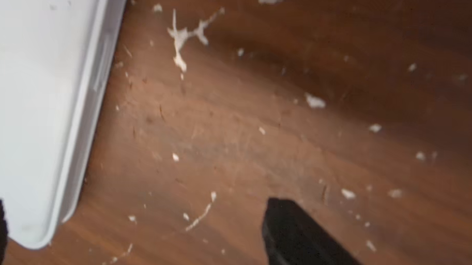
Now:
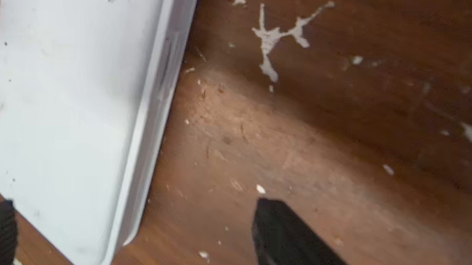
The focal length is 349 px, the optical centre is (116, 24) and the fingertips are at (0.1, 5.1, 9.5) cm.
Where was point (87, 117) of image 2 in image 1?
[30, 111]
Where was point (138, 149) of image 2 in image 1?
[77, 135]
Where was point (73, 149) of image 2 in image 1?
[18, 140]
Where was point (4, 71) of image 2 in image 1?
out of view
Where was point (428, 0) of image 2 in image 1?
[282, 8]
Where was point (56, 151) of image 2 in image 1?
[1, 143]
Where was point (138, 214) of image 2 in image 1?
[76, 192]
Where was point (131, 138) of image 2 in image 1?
[71, 126]
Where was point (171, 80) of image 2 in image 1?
[104, 74]
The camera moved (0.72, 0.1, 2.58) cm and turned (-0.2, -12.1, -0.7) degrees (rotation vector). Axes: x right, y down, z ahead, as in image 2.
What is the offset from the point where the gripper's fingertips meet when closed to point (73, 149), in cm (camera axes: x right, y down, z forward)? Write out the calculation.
In image 1: (18, 140)
Lens distortion: small
Without the rotation = (18, 140) rotated by (0.2, 12.1, 0.7) degrees = (93, 134)
Shift in x = 93 - 73 = 20 px
Pixels from centre = 93 - 116 = -23 px
Depth = (focal length × move right - pixels from centre × move ahead) / shift = (349 × 0.72 - (-23) × 2.58) / 20 = (251.28 - (-59.34)) / 20 = 310.62 / 20 = 15.5 cm
Right of the camera ≈ -1.9 cm
Down from the camera ≈ 5.2 cm
Offset = (right, down, depth) - fingertips = (-1.9, 5.2, 15.5) - (0.1, 5.1, 9.5) = (-2.0, 0.1, 6.0) cm
Between the fingers? no
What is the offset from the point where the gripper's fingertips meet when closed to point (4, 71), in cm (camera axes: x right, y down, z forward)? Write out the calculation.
In image 1: out of view, so can't triangulate
Depth ≈ 17.1 cm
Right of the camera = (x - centre x) × depth / focal length = (4 - 116) × 17.1 / 349 = -5.5 cm
Down from the camera = (y - centre y) × depth / focal length = (71 - 24) × 17.1 / 349 = 2.3 cm
Offset = (right, down, depth) - fingertips = (-5.5, 2.3, 17.1) - (0.1, 5.1, 9.5) = (-5.6, -2.8, 7.6) cm
Between the fingers? no
